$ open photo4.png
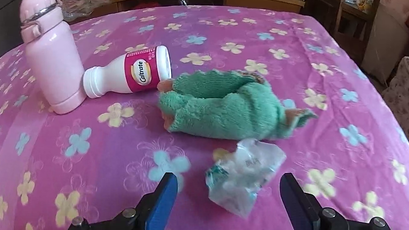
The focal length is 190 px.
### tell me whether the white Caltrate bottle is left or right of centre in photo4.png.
Left

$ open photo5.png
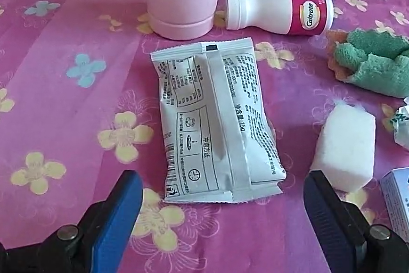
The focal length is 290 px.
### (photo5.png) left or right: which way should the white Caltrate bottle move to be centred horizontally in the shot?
Left

